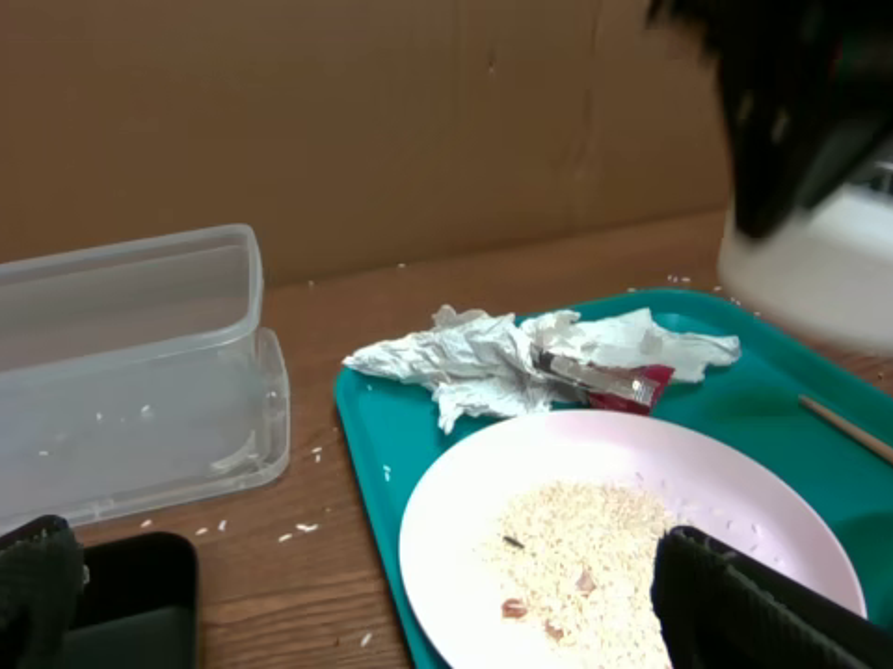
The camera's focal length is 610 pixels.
finger-to-white plate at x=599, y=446 gap (mm)	267
left or right from the fingertips to the teal tray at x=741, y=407	right
